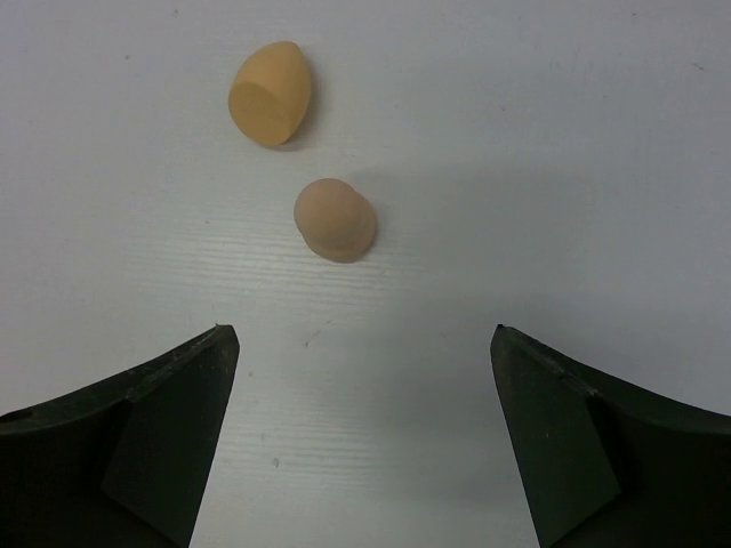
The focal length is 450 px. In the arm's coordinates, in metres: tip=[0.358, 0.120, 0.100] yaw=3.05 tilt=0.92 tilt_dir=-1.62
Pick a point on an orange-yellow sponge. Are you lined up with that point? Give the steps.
Orange-yellow sponge: at (272, 95)
Spot straight below the gripper: (375, 321)
Gap right in the picture ≈ -0.048 m
Gap up in the picture ≈ 0.113 m
Picture right, in the arm's axes = (cos(yaw), sin(yaw)) = (cos(3.05), sin(3.05)) = (-0.996, 0.091)
Picture up, in the arm's axes = (-sin(yaw), cos(yaw)) = (-0.091, -0.996)
Move = gap right × picture right + gap up × picture up = -0.048 × (-0.996, 0.091) + 0.113 × (-0.091, -0.996) = (0.038, -0.117) m
New position = tip + move = (0.358, 0.120) + (0.038, -0.117) = (0.396, 0.003) m
Distance to move = √(0.038² + (-0.117)²) = 0.123 m
Lined up (within 0.02 m)? 0.123 ≥ 0.02, so no
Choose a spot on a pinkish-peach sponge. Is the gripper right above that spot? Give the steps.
Pinkish-peach sponge: at (336, 219)
Spot straight below the gripper: (375, 321)
Gap right in the picture ≈ -0.014 m
Gap up in the picture ≈ 0.048 m
Picture right, in the arm's axes = (cos(yaw), sin(yaw)) = (cos(3.05), sin(3.05)) = (-0.996, 0.091)
Picture up, in the arm's axes = (-sin(yaw), cos(yaw)) = (-0.091, -0.996)
Move = gap right × picture right + gap up × picture up = -0.014 × (-0.996, 0.091) + 0.048 × (-0.091, -0.996) = (0.010, -0.049) m
New position = tip + move = (0.358, 0.120) + (0.010, -0.049) = (0.368, 0.071) m
Distance to move = √(0.010² + (-0.049)²) = 0.050 m
Lined up (within 0.02 m)? 0.050 ≥ 0.02, so no
